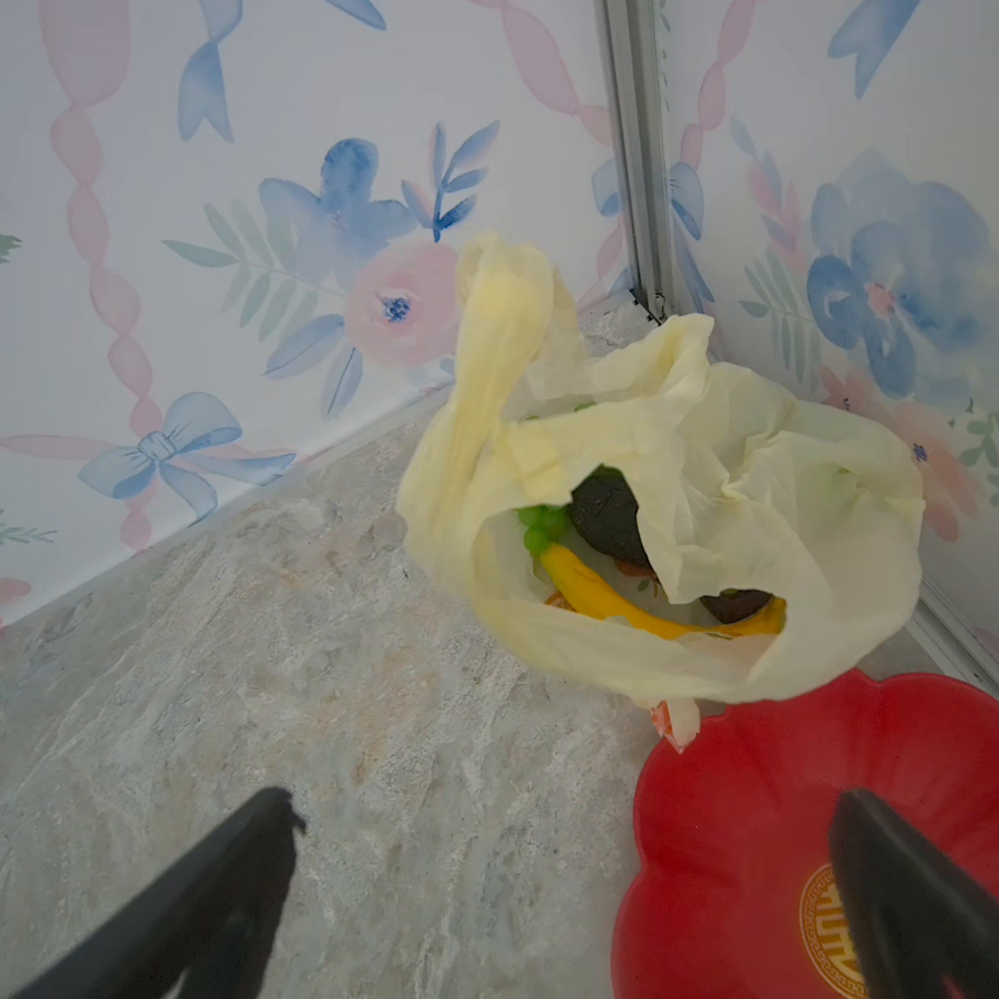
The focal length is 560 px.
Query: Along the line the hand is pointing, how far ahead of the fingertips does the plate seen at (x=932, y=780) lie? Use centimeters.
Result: 15.7
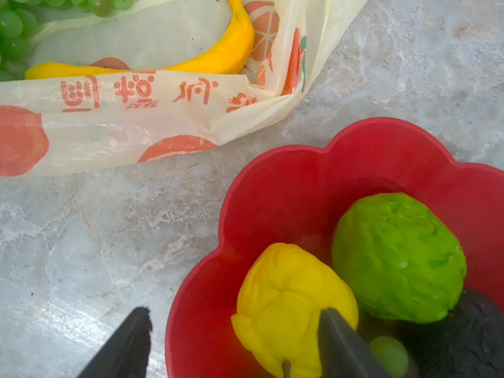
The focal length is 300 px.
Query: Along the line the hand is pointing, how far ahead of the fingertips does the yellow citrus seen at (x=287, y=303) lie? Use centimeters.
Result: 4.5
